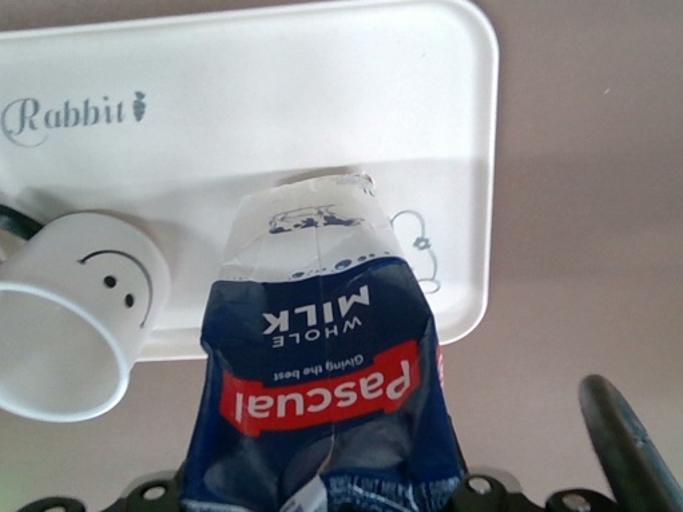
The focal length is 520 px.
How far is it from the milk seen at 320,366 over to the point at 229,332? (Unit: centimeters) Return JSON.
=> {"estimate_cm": 3.0}
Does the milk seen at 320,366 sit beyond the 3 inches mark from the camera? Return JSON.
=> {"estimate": true}
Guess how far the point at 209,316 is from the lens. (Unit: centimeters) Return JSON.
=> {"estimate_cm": 15.6}
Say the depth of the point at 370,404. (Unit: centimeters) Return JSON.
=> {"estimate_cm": 12.2}
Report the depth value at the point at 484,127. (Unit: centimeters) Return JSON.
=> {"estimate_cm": 28.3}
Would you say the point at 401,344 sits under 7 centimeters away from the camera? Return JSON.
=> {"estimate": false}
